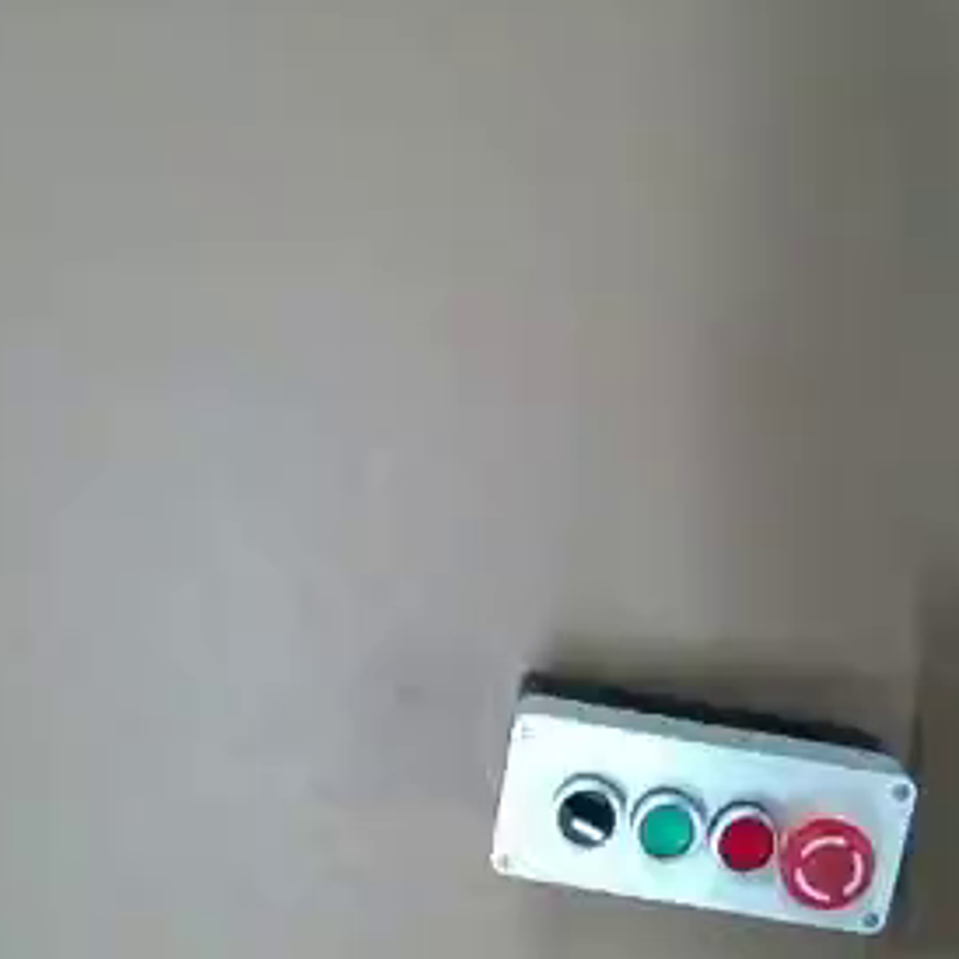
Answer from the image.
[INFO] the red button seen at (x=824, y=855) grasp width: 37 millimetres
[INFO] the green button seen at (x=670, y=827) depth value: 556 millimetres
